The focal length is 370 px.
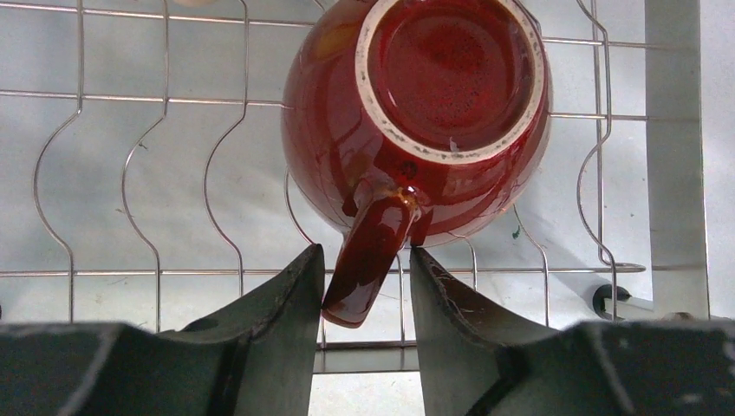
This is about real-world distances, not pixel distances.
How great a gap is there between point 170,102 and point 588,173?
0.870 feet

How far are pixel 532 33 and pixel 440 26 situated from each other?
27 mm

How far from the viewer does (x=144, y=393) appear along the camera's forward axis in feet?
0.119

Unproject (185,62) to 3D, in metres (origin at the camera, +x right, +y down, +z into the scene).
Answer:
(-0.109, -0.087, 0.219)

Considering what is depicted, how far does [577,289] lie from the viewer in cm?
24.1

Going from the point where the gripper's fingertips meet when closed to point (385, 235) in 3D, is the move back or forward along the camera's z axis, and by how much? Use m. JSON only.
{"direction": "back", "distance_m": 0.041}

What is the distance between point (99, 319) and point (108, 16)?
0.175m

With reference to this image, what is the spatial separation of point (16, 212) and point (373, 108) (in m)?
0.228

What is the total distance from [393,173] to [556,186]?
0.177 m

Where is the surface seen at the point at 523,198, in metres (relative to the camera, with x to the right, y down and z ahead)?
(0.099, -0.007, 0.238)

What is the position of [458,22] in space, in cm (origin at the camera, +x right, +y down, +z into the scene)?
(2.6, -5.4, 10.7)

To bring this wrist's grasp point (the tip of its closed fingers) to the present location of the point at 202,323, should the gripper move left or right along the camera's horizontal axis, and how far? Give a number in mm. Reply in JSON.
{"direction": "left", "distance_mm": 33}

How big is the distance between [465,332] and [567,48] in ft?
0.810

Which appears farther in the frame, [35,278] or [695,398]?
[35,278]

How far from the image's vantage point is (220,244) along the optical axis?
218 mm

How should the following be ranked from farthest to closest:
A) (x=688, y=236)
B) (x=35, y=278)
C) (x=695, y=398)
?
(x=35, y=278), (x=688, y=236), (x=695, y=398)

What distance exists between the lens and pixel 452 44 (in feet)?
0.350

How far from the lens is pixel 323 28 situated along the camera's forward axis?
119 millimetres

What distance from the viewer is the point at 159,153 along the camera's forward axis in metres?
0.216

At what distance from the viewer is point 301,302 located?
0.321ft

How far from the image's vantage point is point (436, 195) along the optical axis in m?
0.112

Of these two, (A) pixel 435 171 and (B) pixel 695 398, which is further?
(A) pixel 435 171

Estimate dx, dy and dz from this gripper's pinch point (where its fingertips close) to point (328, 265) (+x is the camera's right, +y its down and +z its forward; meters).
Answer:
(-0.023, 0.016, 0.075)

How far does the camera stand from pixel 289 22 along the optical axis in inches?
8.81

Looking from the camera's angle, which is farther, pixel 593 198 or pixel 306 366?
pixel 593 198

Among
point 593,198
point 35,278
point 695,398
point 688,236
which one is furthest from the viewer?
point 593,198

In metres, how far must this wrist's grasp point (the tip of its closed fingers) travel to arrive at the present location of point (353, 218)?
0.030
